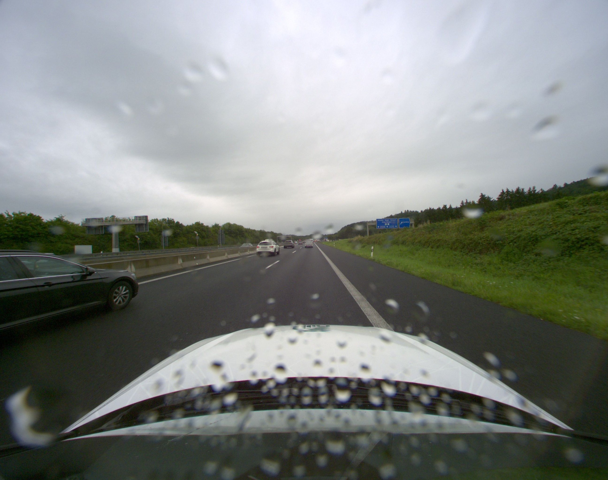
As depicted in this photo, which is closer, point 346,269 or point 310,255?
point 346,269

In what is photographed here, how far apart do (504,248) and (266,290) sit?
10.5 m

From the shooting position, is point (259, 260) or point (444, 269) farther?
point (259, 260)

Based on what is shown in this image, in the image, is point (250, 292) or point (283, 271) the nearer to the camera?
point (250, 292)

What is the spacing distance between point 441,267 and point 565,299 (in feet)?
20.8

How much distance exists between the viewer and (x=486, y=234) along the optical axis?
11.7 metres

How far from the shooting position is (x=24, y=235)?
2094 inches

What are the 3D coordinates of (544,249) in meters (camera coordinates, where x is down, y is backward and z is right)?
(0.40, -8.60, 8.92)

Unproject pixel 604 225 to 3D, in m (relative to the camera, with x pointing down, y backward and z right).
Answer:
(-0.41, -7.23, 9.43)

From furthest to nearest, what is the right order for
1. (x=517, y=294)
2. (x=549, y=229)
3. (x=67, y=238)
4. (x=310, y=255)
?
(x=67, y=238) → (x=310, y=255) → (x=549, y=229) → (x=517, y=294)

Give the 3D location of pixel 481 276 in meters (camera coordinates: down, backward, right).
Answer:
(1.29, -7.87, 6.00)

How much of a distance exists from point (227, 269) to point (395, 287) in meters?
9.11

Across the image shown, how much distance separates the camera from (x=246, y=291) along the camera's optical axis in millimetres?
6994

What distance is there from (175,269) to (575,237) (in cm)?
1706

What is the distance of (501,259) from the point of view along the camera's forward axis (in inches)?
386

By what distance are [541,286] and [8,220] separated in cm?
8465

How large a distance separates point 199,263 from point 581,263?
1754 cm

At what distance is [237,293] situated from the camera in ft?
22.4

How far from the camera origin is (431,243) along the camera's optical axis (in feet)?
56.4

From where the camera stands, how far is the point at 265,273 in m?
11.1

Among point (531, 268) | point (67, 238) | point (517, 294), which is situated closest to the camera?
point (517, 294)

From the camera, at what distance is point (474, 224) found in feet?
46.8

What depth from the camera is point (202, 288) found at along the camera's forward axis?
739cm
